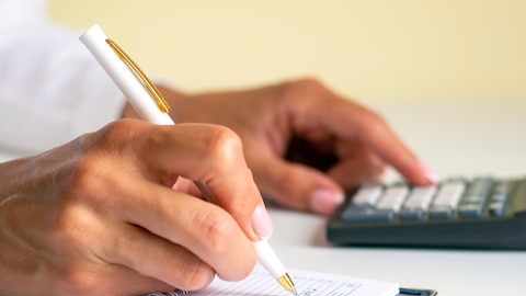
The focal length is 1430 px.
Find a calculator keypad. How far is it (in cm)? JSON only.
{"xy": [429, 200], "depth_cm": 70.2}
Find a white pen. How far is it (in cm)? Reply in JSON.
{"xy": [161, 116], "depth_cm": 54.9}
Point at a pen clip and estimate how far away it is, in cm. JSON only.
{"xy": [140, 76], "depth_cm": 55.1}
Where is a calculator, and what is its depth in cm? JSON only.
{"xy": [475, 209], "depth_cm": 66.5}
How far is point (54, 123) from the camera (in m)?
0.86
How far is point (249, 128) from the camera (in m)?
0.79
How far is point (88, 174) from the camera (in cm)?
53.4
